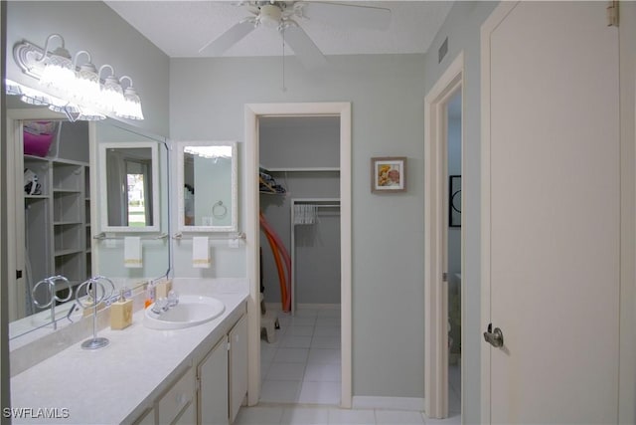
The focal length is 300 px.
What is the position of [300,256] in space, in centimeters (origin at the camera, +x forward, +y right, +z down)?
(425, -25, 62)

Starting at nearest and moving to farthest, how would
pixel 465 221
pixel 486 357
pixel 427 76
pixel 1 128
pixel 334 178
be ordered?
pixel 1 128 → pixel 486 357 → pixel 465 221 → pixel 427 76 → pixel 334 178

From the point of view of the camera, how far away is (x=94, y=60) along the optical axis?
63.4 inches

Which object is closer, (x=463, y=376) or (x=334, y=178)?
(x=463, y=376)

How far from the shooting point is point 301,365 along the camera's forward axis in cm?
282

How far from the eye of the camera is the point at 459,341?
2.82m

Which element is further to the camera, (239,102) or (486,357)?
(239,102)

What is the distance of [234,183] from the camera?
7.27 feet

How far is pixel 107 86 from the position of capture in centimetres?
160

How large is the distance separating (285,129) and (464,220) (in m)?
3.12

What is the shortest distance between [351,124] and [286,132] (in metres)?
2.11

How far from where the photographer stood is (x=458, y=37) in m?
1.57

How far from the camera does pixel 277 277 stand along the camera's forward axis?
4.25 metres

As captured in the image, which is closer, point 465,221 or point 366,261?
point 465,221

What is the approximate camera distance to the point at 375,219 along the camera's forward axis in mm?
2215

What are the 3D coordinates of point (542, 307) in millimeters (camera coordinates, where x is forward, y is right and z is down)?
(930, 694, 292)

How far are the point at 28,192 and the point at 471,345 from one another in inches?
81.3

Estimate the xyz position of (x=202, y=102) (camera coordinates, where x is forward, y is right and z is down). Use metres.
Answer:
(2.26, -0.87, -0.83)

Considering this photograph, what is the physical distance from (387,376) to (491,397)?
3.74ft

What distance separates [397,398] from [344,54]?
2554mm

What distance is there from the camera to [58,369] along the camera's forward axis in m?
1.20

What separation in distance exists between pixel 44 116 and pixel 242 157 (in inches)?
44.4

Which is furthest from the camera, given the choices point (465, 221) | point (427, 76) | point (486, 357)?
point (427, 76)
